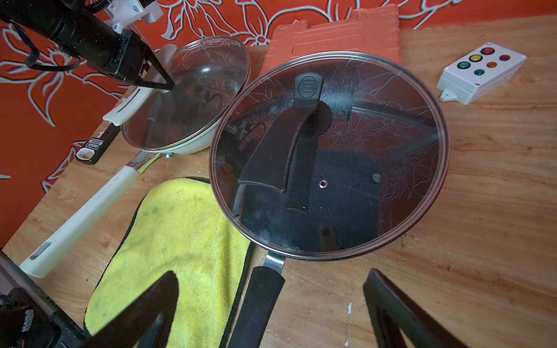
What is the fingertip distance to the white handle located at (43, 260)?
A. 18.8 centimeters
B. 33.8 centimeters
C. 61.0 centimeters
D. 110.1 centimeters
B.

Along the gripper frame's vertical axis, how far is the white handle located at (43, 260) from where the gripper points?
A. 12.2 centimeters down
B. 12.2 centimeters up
A.

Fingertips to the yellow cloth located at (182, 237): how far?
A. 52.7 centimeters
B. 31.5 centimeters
B.

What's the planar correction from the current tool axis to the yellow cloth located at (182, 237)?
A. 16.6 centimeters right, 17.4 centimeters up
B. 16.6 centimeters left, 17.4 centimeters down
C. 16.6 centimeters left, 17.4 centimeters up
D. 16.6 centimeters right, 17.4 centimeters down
B.

